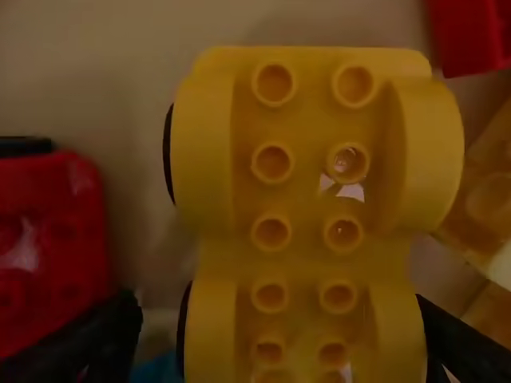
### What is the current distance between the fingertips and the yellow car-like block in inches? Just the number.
1.7

